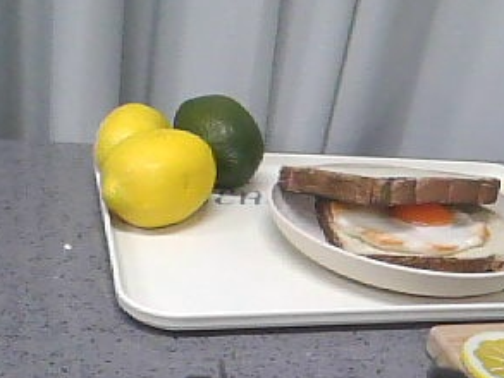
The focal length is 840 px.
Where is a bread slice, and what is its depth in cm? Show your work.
Location: (329, 182)
Opposite edges: (278, 182), (498, 195)
Span in pixels = √((498 − 278)² + (195 − 182)²) = 220 px
Actual span ≈ 15.5 cm
Distance from the camera = focal length × actual span / span in pixels = 840 × 15.5 / 220 = 59.2 cm
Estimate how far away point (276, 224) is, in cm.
60.5
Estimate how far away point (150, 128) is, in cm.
60.1
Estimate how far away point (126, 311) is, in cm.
45.1
